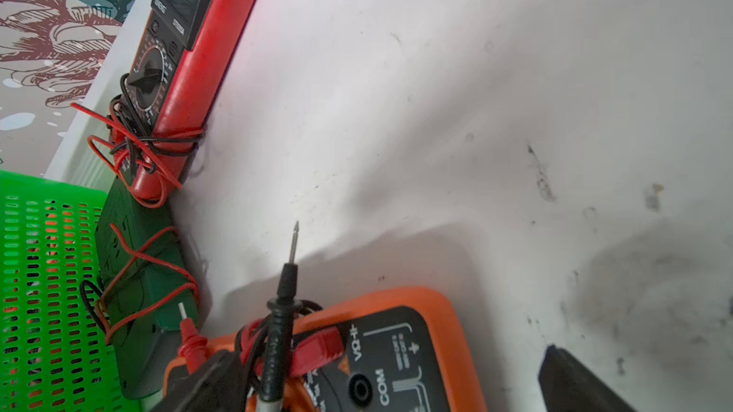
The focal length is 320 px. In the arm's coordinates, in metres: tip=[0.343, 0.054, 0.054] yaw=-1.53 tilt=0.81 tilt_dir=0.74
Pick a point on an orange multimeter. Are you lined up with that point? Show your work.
Orange multimeter: at (391, 407)
Spot straight below the gripper: (419, 346)
Error right in the image ≈ -0.009 m
Error up in the image ≈ -0.020 m
Image right, in the arm's axes = (cos(yaw), sin(yaw)) = (cos(-1.53), sin(-1.53)) = (0.041, -0.999)
Image up, in the arm's axes = (-sin(yaw), cos(yaw)) = (0.999, 0.041)
Move = error right · image right + error up · image up = -0.009 · (0.041, -0.999) + (-0.020) · (0.999, 0.041) = (-0.020, 0.008) m
Target = tip + move = (0.343, 0.054) + (-0.020, 0.008) = (0.323, 0.062) m
Length of the move = √((-0.020)² + 0.008²) = 0.022 m
Lined up (within 0.02 m)? 0.022 ≥ 0.02, so no
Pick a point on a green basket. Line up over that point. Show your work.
Green basket: at (25, 348)
Spot straight below the gripper: (419, 346)
Error right in the image ≈ -0.302 m
Error up in the image ≈ -0.048 m
Image right, in the arm's axes = (cos(yaw), sin(yaw)) = (cos(-1.53), sin(-1.53)) = (0.041, -0.999)
Image up, in the arm's axes = (-sin(yaw), cos(yaw)) = (0.999, 0.041)
Move = error right · image right + error up · image up = -0.302 · (0.041, -0.999) + (-0.048) · (0.999, 0.041) = (-0.060, 0.300) m
Target = tip + move = (0.343, 0.054) + (-0.060, 0.300) = (0.283, 0.354) m
Length of the move = √((-0.060)² + 0.300²) = 0.306 m
Lined up before the move (within 0.02 m)? 0.306 ≥ 0.02, so no
